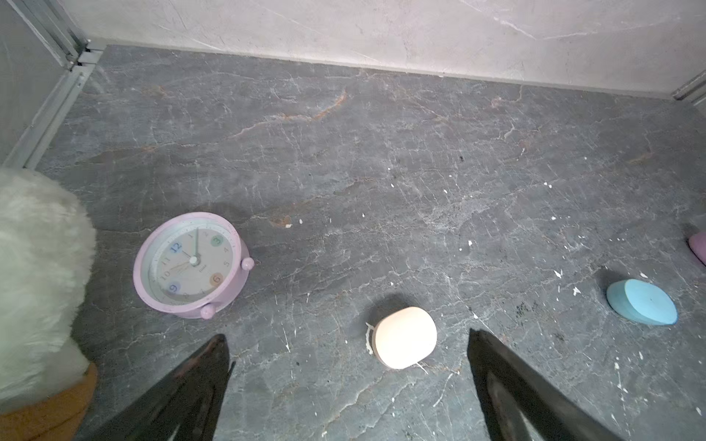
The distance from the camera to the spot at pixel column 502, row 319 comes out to 26.3 cm.
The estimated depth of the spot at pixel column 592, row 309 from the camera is 28.3 cm.
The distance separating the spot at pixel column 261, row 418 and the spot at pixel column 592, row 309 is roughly 36.4 cm.
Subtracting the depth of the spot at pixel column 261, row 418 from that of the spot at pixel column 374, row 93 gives 19.1 cm.
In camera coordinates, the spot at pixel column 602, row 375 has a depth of 25.3 cm.
